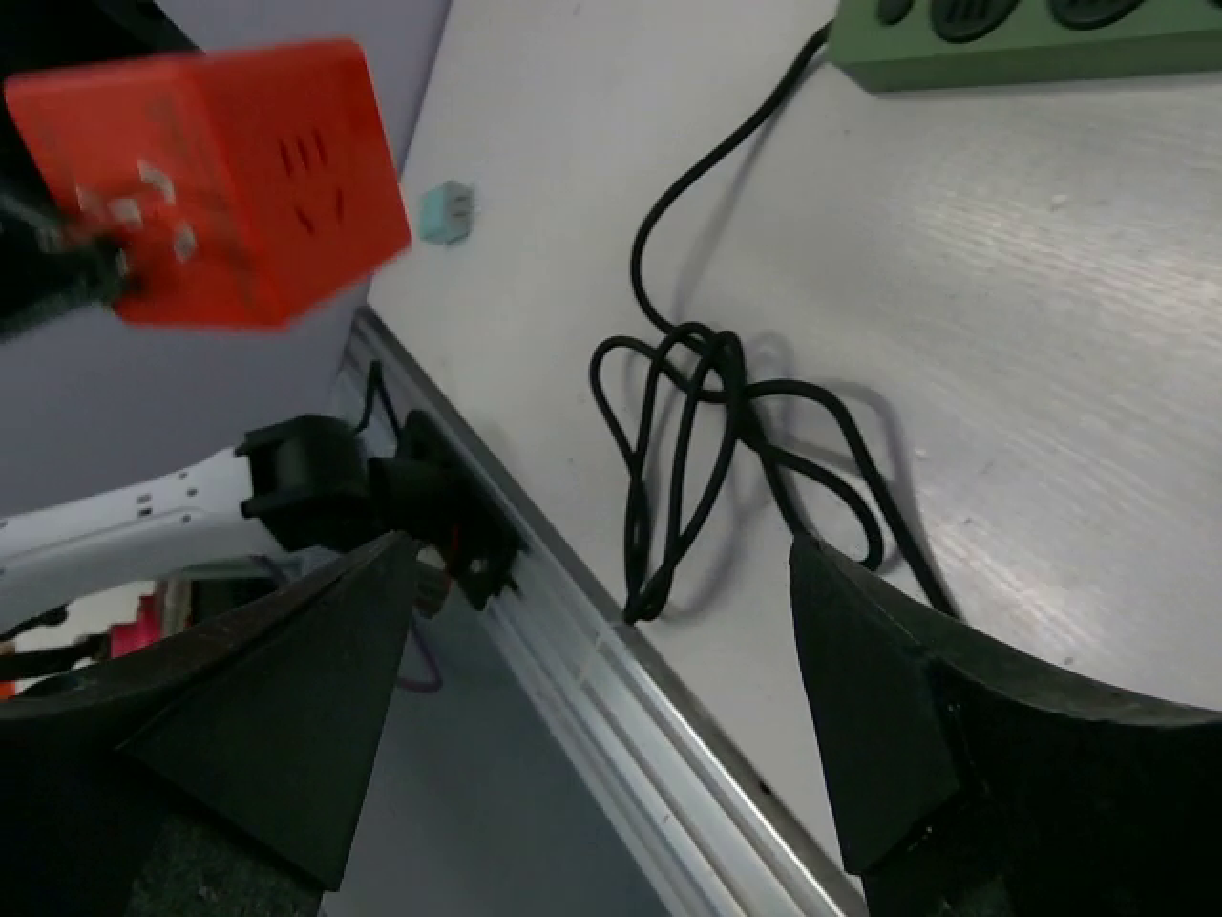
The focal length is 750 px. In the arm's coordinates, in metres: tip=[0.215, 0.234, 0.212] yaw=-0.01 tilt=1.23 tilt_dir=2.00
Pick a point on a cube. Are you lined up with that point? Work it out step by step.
Cube: pixel (220, 174)
Spot straight below the gripper: (1034, 555)
Error right in the image ≈ -0.053 m
Error up in the image ≈ 0.079 m
Image right, in the arm's axes = (cos(yaw), sin(yaw)) = (cos(-0.01), sin(-0.01)) = (1.000, -0.010)
Image up, in the arm's axes = (-sin(yaw), cos(yaw)) = (0.010, 1.000)
Move = error right · image right + error up · image up = -0.053 · (1.000, -0.010) + 0.079 · (0.010, 1.000) = (-0.052, 0.080) m
New position = tip + move = (0.215, 0.234) + (-0.052, 0.080) = (0.163, 0.314) m
Length of the move = √((-0.052)² + 0.080²) = 0.095 m
Lined up (within 0.02 m)? 0.095 ≥ 0.02, so no
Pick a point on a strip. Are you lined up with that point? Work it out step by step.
Strip: pixel (1033, 37)
Spot straight below the gripper: (1034, 555)
Error right in the image ≈ 0.026 m
Error up in the image ≈ 0.179 m
Image right, in the arm's axes = (cos(yaw), sin(yaw)) = (cos(-0.01), sin(-0.01)) = (1.000, -0.010)
Image up, in the arm's axes = (-sin(yaw), cos(yaw)) = (0.010, 1.000)
Move = error right · image right + error up · image up = 0.026 · (1.000, -0.010) + 0.179 · (0.010, 1.000) = (0.028, 0.179) m
New position = tip + move = (0.215, 0.234) + (0.028, 0.179) = (0.243, 0.413) m
Length of the move = √(0.028² + 0.179²) = 0.181 m
Lined up (within 0.02 m)? 0.181 ≥ 0.02, so no
